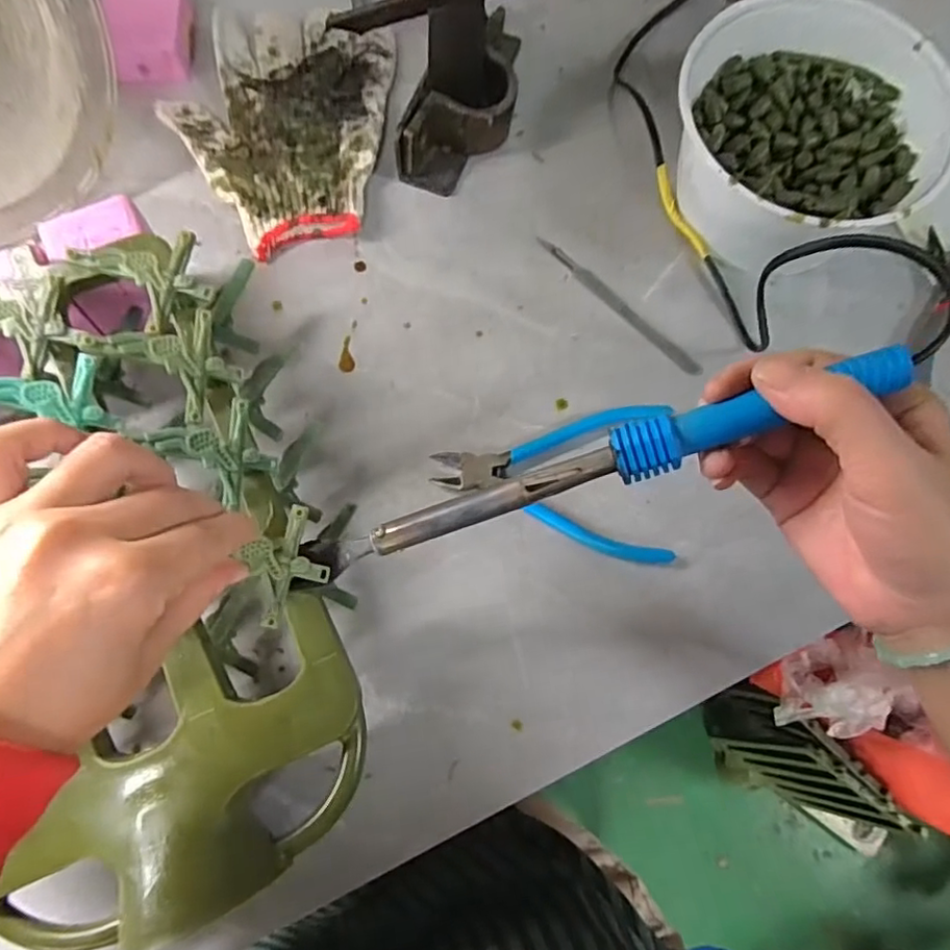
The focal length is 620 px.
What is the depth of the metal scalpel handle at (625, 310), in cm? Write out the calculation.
Edge pixels: (537, 237), (699, 374)
Actual span ≈ 14.1 cm
Span in pixels = √((699 - 537)² + (374 - 237)²) = 212 px
Depth = focal length · actual span / span in pixels = 620 · 14.1 / 212 = 41.2 cm
